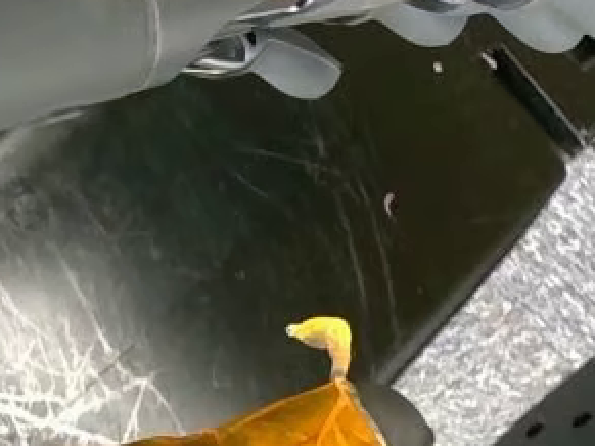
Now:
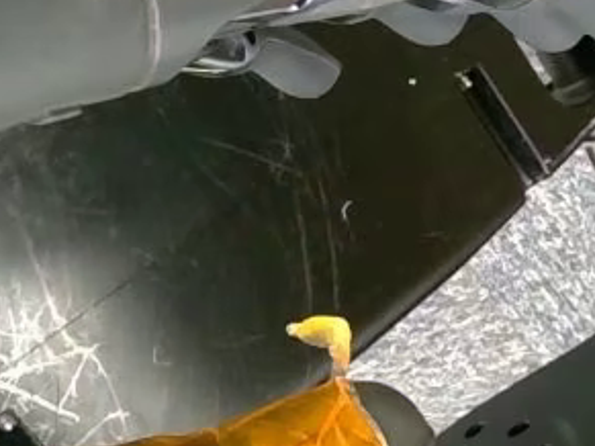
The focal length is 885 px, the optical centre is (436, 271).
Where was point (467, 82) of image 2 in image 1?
[492, 63]
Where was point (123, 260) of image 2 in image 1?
[170, 282]
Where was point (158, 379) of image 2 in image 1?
[220, 401]
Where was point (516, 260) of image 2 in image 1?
[536, 269]
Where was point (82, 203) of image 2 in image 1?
[121, 228]
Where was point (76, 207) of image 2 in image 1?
[116, 233]
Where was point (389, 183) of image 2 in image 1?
[428, 172]
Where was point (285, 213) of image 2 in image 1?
[328, 215]
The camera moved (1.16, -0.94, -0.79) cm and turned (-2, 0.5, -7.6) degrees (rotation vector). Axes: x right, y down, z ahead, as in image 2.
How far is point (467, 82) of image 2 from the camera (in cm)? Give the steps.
In image 1: (492, 63)
Lens distortion: small
Corrected for the turn = (492, 63) rotated by (2, -0.5, 7.6) degrees = (514, 39)
Shift in x = 514 − 467 = 47 px
Pixels from centre = 514 − 436 = 78 px
Depth = (focal length × move right − pixels from centre × move ahead) / shift = (885 × 1.16 − 78 × (-0.79)) / 47 = (1026.6 − (-61.62)) / 47 = 1088.22 / 47 = 23.2 cm
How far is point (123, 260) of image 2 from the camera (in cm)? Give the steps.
In image 1: (170, 282)
Lens distortion: small
Corrected for the turn = (170, 282) rotated by (2, -0.5, 7.6) degrees = (164, 215)
Shift in y = 215 − 260 = -45 px
Pixels from centre = 215 − 271 = -56 px
Depth = (focal length × move down − pixels from centre × move ahead) / shift = (885 × (-0.94) − (-56) × (-0.79)) / (-45) = (-831.9 − 44.24) / (-45) = -876.14 / (-45) = 19.5 cm
